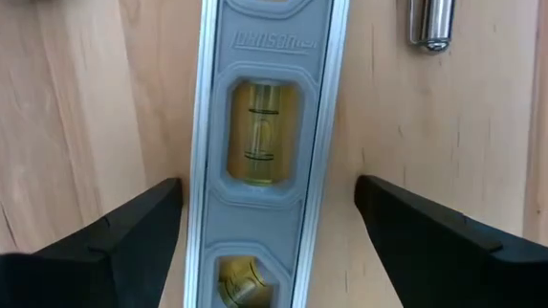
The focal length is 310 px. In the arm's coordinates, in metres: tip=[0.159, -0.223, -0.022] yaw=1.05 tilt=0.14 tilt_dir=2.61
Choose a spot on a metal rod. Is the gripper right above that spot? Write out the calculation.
Metal rod: pixel (434, 7)
Spot straight below the gripper: (274, 193)
Offset right in the picture ≈ 0.041 m
Offset up in the picture ≈ 0.058 m
Picture right, in the arm's axes = (cos(yaw), sin(yaw)) = (cos(1.05), sin(1.05)) = (0.498, 0.867)
Picture up, in the arm's axes = (-sin(yaw), cos(yaw)) = (-0.867, 0.498)
Move = offset right * picture right + offset up * picture up = 0.041 * (0.498, 0.867) + 0.058 * (-0.867, 0.498) = (-0.030, 0.064) m
Target = tip + move = (0.159, -0.223) + (-0.030, 0.064) = (0.129, -0.159) m
Distance to move = sqrt((-0.030)^2 + 0.064^2) = 0.071 m
Lined up (within 0.02 m)? 0.071 >= 0.02, so no
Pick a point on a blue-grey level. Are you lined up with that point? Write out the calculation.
Blue-grey level: pixel (267, 136)
Spot straight below the gripper: (274, 193)
Offset right in the picture ≈ -0.003 m
Offset up in the picture ≈ 0.024 m
Picture right, in the arm's axes = (cos(yaw), sin(yaw)) = (cos(1.05), sin(1.05)) = (0.498, 0.867)
Picture up, in the arm's axes = (-sin(yaw), cos(yaw)) = (-0.867, 0.498)
Move = offset right * picture right + offset up * picture up = -0.003 * (0.498, 0.867) + 0.024 * (-0.867, 0.498) = (-0.022, 0.009) m
Target = tip + move = (0.159, -0.223) + (-0.022, 0.009) = (0.137, -0.214) m
Distance to move = sqrt((-0.022)^2 + 0.009^2) = 0.024 m
Lined up (within 0.02 m)? 0.024 >= 0.02, so no
